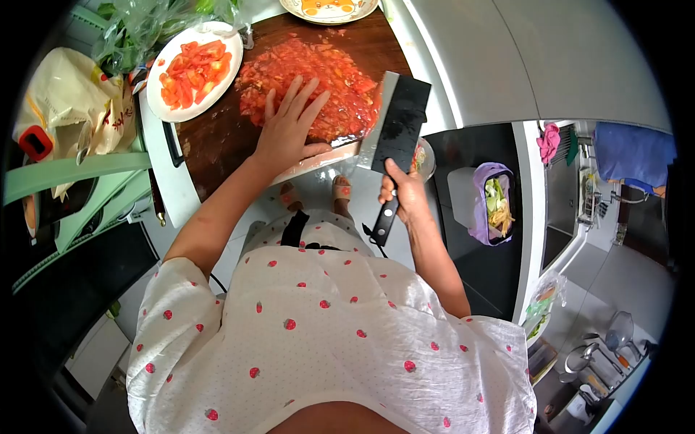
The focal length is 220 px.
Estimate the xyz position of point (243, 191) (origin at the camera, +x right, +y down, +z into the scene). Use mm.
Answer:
(-141, -33, 291)

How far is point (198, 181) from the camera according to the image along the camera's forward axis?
33.1 centimetres

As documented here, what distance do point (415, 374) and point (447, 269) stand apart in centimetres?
22.6

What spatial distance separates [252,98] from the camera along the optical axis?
30.1 centimetres

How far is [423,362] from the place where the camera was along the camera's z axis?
5.41 inches

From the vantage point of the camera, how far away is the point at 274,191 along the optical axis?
1.101 metres

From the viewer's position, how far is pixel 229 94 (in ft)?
0.982

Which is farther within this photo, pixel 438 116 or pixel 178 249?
pixel 438 116

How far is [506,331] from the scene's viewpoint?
0.210 meters

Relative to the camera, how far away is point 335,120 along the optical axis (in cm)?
34.2

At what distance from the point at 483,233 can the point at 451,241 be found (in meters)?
0.586

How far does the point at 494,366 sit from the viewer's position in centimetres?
13.9

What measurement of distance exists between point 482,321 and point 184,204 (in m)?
0.539

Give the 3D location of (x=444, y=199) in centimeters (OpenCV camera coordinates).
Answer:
(55.3, -8.3, 113.5)

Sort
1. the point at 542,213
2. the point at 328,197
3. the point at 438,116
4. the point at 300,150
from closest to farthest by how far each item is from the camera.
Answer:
the point at 300,150, the point at 438,116, the point at 542,213, the point at 328,197

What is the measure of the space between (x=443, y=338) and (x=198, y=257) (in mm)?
297

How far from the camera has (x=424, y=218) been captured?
0.335 metres

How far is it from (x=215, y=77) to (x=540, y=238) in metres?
0.996

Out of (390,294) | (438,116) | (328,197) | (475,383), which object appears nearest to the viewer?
(475,383)

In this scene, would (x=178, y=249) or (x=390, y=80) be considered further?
(x=390, y=80)

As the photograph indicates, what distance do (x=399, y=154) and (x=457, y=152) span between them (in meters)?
0.901

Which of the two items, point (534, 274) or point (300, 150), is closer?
point (300, 150)

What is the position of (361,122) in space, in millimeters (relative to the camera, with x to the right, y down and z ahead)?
(30, -154, 347)
